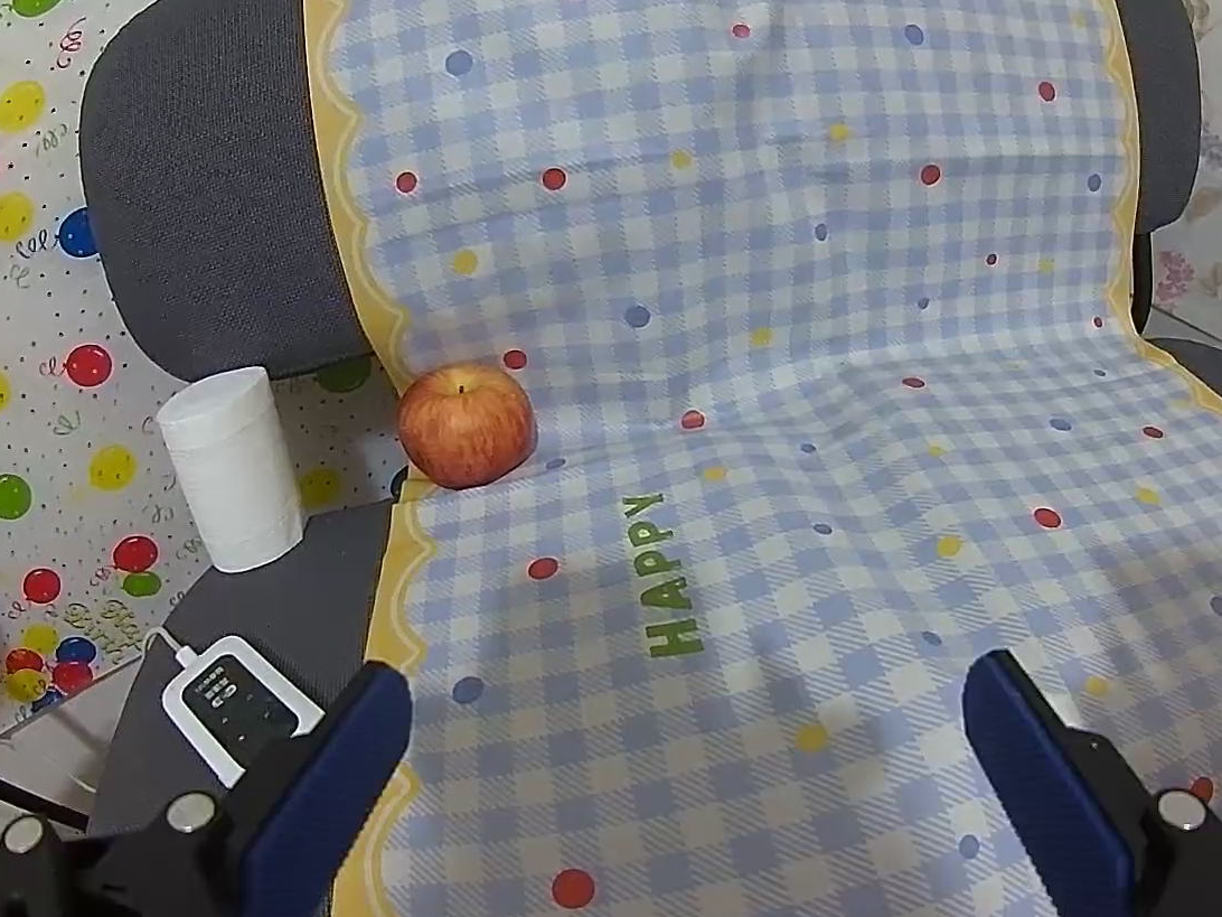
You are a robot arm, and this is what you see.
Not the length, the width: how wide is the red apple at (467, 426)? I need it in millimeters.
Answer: About 80 millimeters across.
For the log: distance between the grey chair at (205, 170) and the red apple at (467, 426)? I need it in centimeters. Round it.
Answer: Looks like 23 centimeters.
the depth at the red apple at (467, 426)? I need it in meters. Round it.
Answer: The camera is 0.38 meters from the red apple at (467, 426).
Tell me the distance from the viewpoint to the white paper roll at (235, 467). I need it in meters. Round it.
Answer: 0.33 meters.
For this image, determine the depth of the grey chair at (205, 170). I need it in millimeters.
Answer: It's roughly 298 millimeters from the lens.
